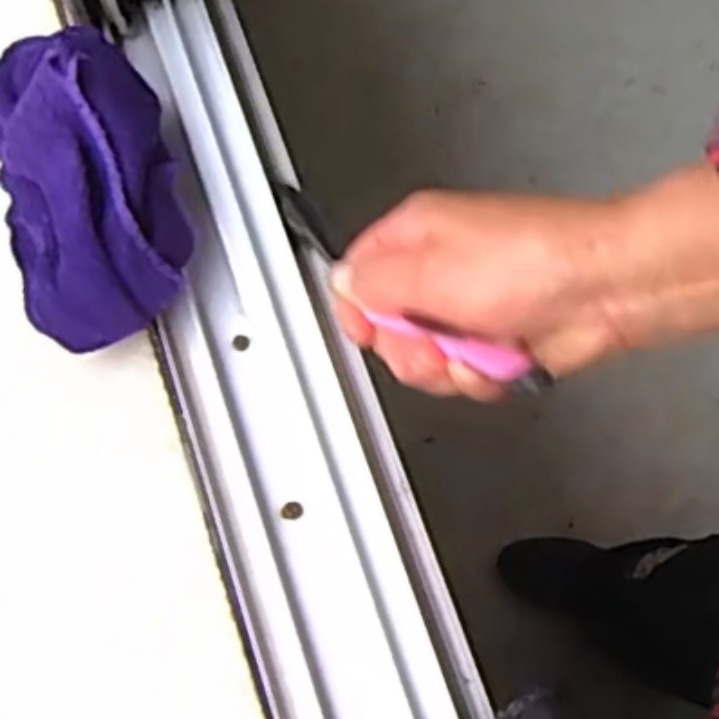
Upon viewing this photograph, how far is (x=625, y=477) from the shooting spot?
1.367 m

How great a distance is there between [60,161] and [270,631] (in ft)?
0.669

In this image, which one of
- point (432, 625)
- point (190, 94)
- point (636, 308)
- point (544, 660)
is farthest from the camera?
point (544, 660)

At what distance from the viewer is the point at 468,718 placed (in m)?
0.365

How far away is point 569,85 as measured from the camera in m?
1.578

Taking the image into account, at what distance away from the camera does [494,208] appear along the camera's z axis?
36.6 cm

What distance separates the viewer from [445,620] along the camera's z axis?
0.389 metres

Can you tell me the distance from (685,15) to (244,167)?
134.8 centimetres

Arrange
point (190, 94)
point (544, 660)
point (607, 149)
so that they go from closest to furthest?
point (190, 94) → point (544, 660) → point (607, 149)

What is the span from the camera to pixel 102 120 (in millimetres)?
431

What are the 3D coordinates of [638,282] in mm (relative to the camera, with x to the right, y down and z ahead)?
(95, -26, 345)

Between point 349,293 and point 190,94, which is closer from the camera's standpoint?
point 349,293

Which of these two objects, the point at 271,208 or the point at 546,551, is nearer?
the point at 271,208

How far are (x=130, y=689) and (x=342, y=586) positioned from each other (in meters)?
0.089

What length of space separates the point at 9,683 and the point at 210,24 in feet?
0.984

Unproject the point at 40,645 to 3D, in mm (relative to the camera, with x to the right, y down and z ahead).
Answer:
(-121, 109, 407)

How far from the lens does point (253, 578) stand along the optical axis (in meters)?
0.412

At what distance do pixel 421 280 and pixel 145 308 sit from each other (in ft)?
0.402

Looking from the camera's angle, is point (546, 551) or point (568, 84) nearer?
point (546, 551)

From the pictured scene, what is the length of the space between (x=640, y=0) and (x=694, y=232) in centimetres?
142.4

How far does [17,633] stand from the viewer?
0.407m

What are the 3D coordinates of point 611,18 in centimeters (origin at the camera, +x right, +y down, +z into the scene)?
(40.2, -54.3, 161.2)

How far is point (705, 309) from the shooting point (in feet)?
1.141
